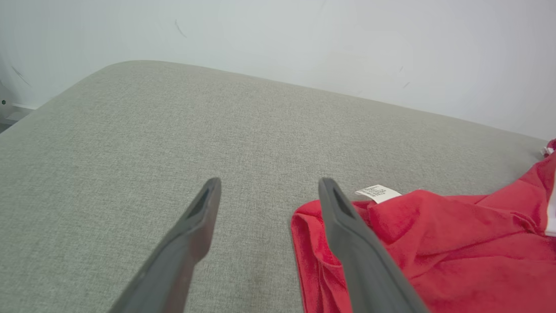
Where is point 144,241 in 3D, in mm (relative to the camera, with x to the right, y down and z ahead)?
(-97, 62, 172)

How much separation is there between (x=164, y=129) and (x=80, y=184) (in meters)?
0.096

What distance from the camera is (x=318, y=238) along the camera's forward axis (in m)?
0.172

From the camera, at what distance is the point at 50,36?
0.550 m

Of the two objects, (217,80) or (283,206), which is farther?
(217,80)

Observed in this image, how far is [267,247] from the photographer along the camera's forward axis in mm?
186

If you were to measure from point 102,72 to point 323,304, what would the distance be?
44.9cm

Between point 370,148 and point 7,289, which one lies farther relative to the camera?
point 370,148

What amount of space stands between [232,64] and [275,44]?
0.117m

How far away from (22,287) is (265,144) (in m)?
0.220

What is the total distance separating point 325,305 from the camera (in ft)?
0.510

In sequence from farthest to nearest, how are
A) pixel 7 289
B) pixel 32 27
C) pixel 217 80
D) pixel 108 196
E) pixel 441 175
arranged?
1. pixel 32 27
2. pixel 217 80
3. pixel 441 175
4. pixel 108 196
5. pixel 7 289

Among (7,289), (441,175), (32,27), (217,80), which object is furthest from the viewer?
(32,27)

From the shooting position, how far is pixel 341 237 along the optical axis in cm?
7.7

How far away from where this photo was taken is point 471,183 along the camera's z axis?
292mm

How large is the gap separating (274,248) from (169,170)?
0.117 meters

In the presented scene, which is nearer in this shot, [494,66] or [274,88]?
[274,88]

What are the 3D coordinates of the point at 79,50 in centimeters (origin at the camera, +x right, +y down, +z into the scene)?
(-49.8, -26.5, 57.5)

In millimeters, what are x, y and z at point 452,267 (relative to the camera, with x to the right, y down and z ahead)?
(129, 83, 183)

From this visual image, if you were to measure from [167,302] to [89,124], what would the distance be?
0.900ft

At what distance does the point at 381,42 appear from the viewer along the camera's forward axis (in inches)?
22.96

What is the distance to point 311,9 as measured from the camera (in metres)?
0.540

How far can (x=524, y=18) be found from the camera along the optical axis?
0.551 meters
